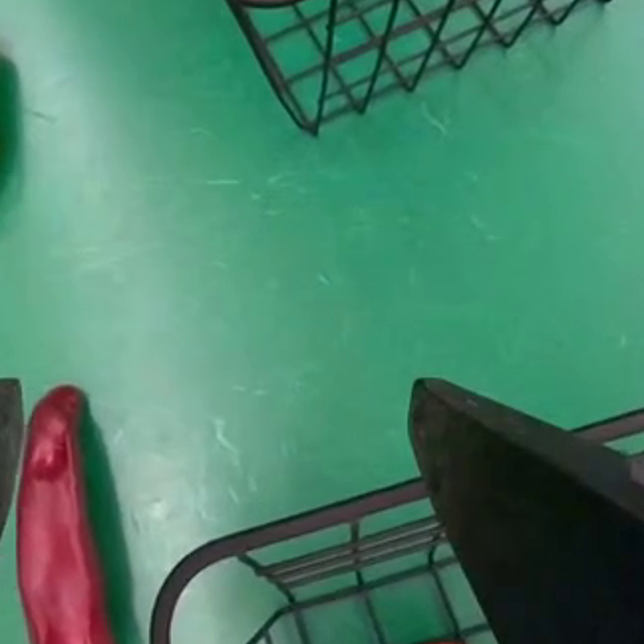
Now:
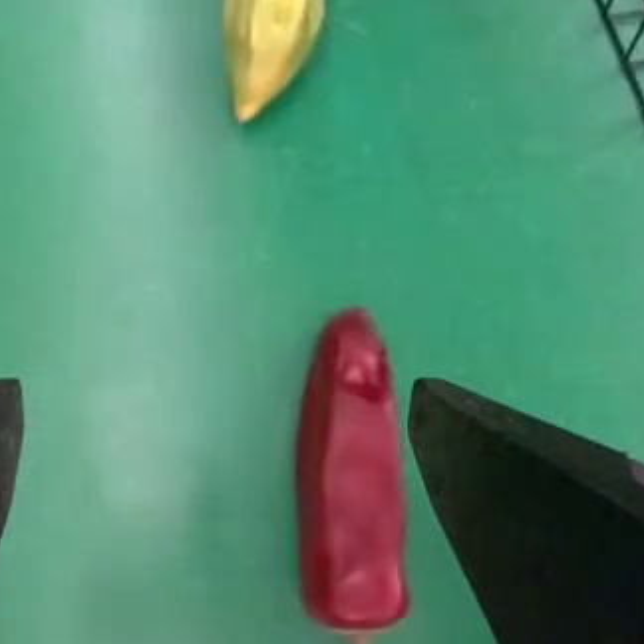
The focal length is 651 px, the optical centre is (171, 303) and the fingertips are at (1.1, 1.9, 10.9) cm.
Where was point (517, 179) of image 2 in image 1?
[199, 219]
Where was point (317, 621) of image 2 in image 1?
out of view
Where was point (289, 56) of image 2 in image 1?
out of view
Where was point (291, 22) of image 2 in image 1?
out of view
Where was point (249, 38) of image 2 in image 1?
out of view
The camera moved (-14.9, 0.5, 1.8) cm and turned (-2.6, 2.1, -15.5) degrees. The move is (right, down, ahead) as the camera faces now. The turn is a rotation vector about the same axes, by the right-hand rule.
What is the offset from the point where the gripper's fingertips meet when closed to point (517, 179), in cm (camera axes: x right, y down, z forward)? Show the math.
In image 1: (199, 219)
Lens distortion: small
With the camera's turn undone = (199, 219) rotated by (2.6, -2.1, 15.5) degrees = (201, 197)
Shift in x = 201 - 517 = -316 px
Pixels from centre = 201 - 171 = 30 px
Depth = (focal length · move right - pixels from centre · move ahead) / shift = (651 · (-14.9) - 30 · 1.8) / (-316) = (-9699.9 - 54) / (-316) = -9753.9 / (-316) = 30.9 cm
Right of the camera ≈ 16.6 cm
Down from the camera ≈ -5.9 cm
Offset = (right, down, depth) - fingertips = (16.6, -5.9, 30.9) - (1.1, 1.9, 10.9) = (15.5, -7.8, 20.0) cm
Is that point where the fingertips would close? no
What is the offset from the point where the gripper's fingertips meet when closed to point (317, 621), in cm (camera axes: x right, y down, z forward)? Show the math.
In image 1: out of view, so can't triangulate
Depth by eye ≈ 23.1 cm
Right of the camera = (x - centre x) · depth / focal length = (317 - 171) · 23.1 / 651 = 5.2 cm
Down from the camera = (y - centre y) · depth / focal length = (621 - 303) · 23.1 / 651 = 11.3 cm
Offset = (right, down, depth) - fingertips = (5.2, 11.3, 23.1) - (1.1, 1.9, 10.9) = (4.1, 9.4, 12.2) cm
Is that point where the fingertips would close? no
